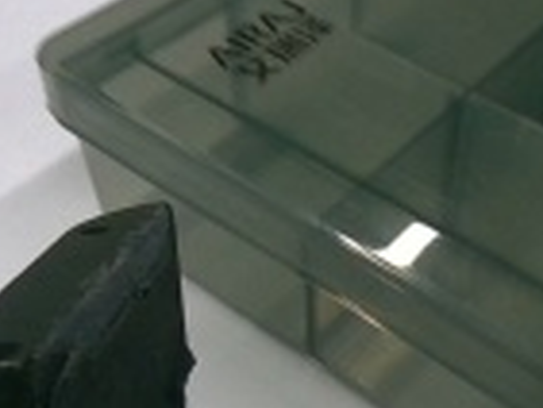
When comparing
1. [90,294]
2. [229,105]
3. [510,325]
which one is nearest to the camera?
[90,294]

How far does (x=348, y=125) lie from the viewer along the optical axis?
0.156 m

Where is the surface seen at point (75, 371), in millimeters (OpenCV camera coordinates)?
(-18, 16, 80)

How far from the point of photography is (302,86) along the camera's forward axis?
163 mm

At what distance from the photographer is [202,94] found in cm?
16.2

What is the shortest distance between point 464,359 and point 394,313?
0.045ft

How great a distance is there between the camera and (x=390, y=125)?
0.515 ft

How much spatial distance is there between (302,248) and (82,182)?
86mm

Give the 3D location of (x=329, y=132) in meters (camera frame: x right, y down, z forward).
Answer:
(0.011, -0.013, 0.154)

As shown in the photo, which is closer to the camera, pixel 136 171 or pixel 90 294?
pixel 90 294

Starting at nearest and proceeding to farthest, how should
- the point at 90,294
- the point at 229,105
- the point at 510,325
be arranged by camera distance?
the point at 90,294 → the point at 510,325 → the point at 229,105

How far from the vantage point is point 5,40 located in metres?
0.251

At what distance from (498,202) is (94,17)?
0.088 meters

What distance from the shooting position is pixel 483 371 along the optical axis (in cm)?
12.2

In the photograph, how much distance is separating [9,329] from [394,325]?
6.7cm

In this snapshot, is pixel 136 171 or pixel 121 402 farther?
pixel 136 171

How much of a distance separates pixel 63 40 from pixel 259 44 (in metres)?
0.037

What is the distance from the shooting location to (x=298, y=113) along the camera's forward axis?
0.517ft

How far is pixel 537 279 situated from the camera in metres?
0.124

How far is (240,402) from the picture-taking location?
6.47 inches

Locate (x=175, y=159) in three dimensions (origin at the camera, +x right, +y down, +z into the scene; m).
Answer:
(-0.016, -0.007, 0.153)
